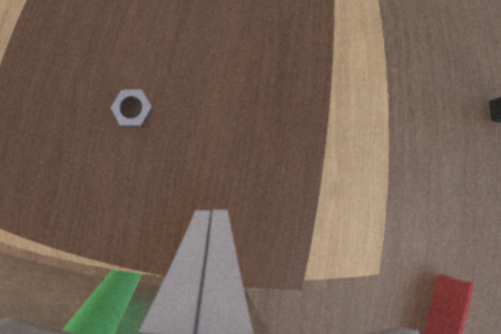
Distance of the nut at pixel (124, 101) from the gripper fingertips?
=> Approximately 235 millimeters.
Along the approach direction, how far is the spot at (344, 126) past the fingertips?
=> Roughly 236 millimeters ahead of the tips.
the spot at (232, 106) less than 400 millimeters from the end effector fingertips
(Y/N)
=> Y
